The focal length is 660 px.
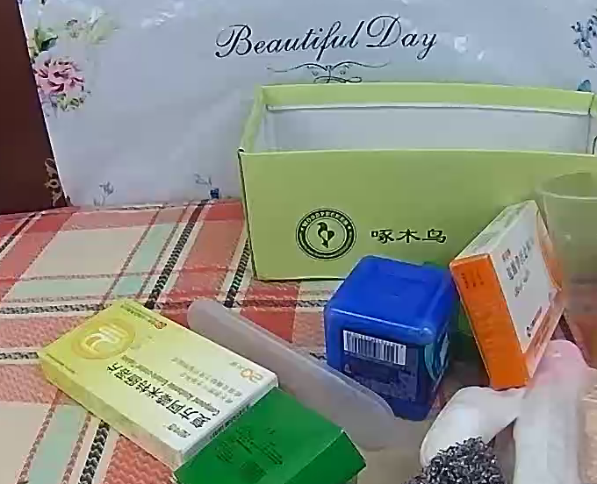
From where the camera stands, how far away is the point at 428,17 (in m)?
0.493

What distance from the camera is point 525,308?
0.311 m

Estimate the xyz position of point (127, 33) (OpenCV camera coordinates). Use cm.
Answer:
(-13.4, -17.5, 50.3)

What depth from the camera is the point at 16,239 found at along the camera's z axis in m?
0.509

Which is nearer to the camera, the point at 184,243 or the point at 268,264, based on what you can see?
the point at 268,264

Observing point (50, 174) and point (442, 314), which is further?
point (50, 174)

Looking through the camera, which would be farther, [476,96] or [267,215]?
[476,96]

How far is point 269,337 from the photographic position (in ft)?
1.077

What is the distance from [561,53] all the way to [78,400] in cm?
44.8

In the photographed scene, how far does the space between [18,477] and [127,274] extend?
0.614 ft

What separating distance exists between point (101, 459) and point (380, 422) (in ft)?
0.439

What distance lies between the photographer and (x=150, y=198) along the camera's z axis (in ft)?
1.877

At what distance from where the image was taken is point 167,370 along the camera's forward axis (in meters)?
0.317

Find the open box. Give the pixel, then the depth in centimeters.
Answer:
(446, 194), 38.6 centimeters

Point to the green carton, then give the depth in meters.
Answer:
(270, 473), 0.230 meters

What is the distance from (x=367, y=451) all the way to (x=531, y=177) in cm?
19.6

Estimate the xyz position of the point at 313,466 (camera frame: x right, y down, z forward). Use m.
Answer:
(0.006, 0.082, 0.230)

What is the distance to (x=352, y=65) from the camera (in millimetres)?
514

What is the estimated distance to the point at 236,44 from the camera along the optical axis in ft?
1.664
